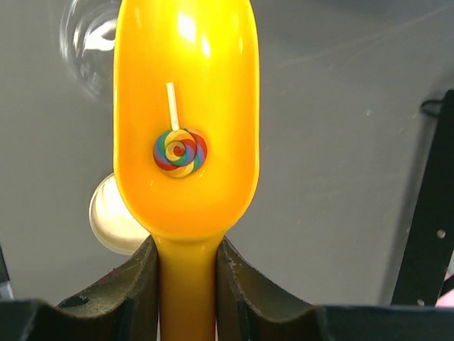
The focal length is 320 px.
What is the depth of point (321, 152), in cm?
33.5
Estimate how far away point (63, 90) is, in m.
0.248
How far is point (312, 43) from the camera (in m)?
0.290
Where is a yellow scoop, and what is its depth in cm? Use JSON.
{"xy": [198, 44], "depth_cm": 11.0}
